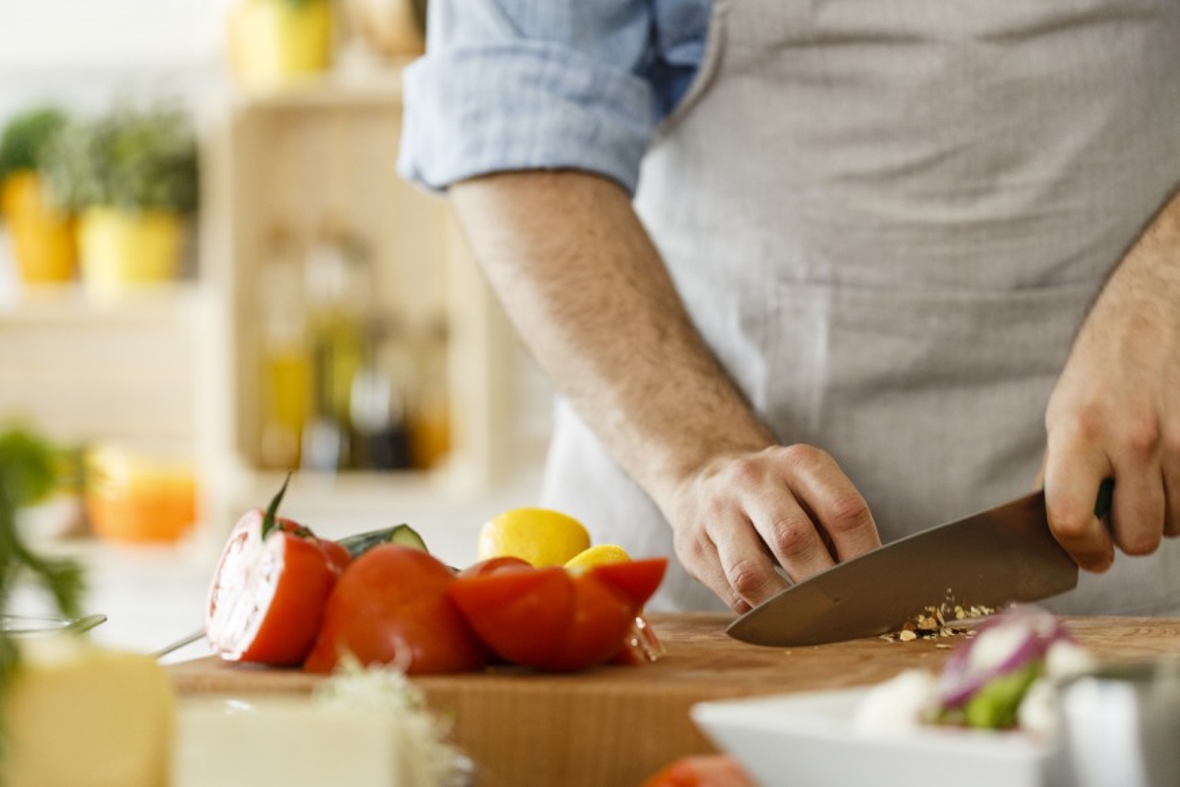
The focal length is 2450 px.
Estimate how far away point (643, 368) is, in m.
1.411
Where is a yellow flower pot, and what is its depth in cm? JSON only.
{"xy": [128, 248], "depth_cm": 261.7}
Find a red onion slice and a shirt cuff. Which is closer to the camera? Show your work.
Red onion slice: pixel (1011, 651), depth ≈ 88.3 cm
Shirt cuff: pixel (522, 116), depth ≈ 143.9 cm
Depths: 88.3 < 143.9
Closer to the camera: red onion slice
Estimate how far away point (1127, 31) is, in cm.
150.5
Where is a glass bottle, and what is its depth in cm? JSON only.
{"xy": [282, 354], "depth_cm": 261.0}
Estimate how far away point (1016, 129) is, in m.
1.497
